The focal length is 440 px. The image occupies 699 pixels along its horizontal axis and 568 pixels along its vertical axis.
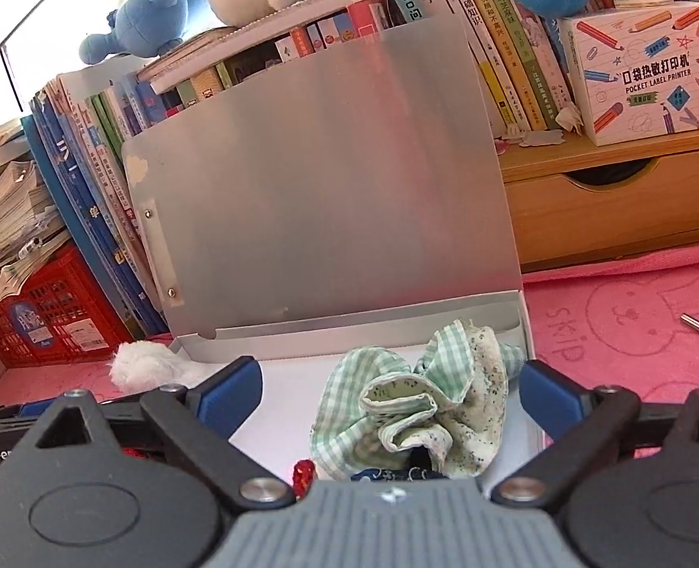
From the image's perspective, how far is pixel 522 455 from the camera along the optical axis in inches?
7.81

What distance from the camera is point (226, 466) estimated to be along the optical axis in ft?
0.21

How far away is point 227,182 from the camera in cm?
33.9

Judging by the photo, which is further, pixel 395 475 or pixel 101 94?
pixel 101 94

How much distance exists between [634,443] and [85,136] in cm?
44.4

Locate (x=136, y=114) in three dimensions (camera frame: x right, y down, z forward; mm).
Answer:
(-195, -147, 342)

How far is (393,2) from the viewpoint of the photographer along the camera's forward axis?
27.7 centimetres

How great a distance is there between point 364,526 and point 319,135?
28.9 cm

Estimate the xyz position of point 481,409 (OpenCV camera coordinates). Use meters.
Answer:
(0.066, 0.065, 0.213)

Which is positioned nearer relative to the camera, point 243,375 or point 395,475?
point 243,375

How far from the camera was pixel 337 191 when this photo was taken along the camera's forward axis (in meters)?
0.31

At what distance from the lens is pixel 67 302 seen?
0.44 metres

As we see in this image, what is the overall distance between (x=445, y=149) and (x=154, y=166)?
0.817ft

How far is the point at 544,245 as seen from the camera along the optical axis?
0.31 m

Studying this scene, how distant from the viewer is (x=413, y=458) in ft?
0.66

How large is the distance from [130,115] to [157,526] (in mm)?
398

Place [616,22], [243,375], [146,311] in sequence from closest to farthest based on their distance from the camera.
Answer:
[243,375], [616,22], [146,311]

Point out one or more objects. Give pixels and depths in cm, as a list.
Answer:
- wooden drawer shelf (625, 198): 27.4 cm
- label printer box (643, 69): 22.9 cm
